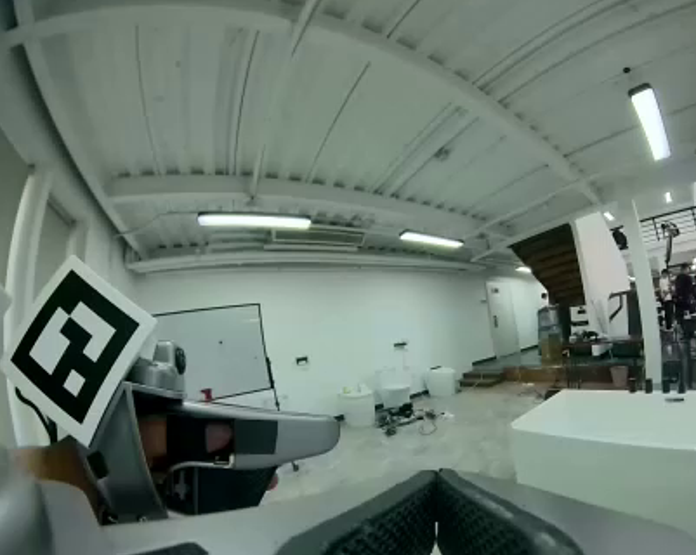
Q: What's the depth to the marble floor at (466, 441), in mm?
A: It's 2048mm away.
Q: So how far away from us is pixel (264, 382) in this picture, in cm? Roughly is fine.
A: It's 276cm away.
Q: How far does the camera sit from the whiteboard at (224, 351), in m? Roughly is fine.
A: Around 2.76m.
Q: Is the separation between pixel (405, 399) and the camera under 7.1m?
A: Yes.
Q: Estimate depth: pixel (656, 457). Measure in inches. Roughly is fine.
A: 14in or so.
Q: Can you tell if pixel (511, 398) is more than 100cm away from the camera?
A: Yes.
